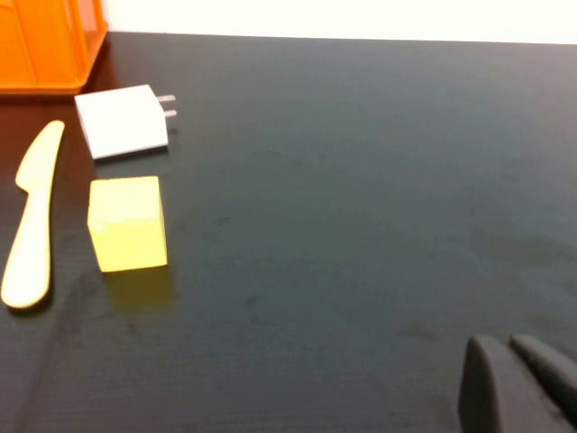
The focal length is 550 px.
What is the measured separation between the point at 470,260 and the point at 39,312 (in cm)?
24.4

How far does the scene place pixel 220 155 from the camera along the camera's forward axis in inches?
15.70

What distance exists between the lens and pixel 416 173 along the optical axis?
39.8 cm

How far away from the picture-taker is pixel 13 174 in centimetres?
36.5

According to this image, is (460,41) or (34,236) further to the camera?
(460,41)

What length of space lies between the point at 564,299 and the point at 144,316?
0.765 ft

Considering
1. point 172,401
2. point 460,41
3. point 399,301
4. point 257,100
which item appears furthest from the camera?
point 460,41

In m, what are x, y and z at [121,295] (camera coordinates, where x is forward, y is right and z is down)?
(0.293, -0.088, 0.036)

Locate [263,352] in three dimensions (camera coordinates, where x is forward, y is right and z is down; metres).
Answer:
(0.272, -0.011, 0.062)

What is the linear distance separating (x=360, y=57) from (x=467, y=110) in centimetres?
12.7

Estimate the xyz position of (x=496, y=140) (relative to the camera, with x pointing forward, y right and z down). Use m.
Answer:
(0.439, 0.167, -0.070)

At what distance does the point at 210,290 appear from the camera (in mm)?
300

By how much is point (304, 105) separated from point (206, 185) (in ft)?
0.456

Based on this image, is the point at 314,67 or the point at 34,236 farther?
the point at 314,67

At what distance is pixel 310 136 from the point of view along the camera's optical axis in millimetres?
426

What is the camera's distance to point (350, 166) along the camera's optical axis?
1.310 feet

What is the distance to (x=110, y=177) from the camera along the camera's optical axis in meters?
0.369

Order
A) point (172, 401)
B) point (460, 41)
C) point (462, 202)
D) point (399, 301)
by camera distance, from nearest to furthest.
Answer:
point (172, 401), point (399, 301), point (462, 202), point (460, 41)

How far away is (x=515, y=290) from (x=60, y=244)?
0.863 ft

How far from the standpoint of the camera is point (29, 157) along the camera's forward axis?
0.377 m

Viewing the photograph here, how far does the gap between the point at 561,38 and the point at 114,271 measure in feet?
1.795

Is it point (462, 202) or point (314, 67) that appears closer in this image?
point (462, 202)

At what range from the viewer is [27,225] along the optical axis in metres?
0.324
